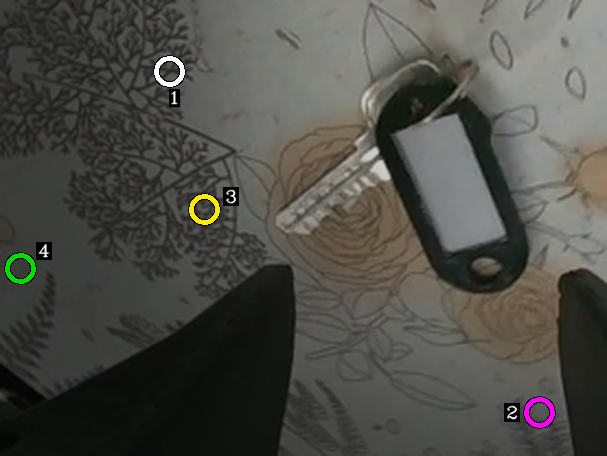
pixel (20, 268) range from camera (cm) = 22
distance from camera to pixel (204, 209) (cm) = 20
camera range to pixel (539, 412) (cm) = 19
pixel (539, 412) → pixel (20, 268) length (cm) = 13
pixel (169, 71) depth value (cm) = 18
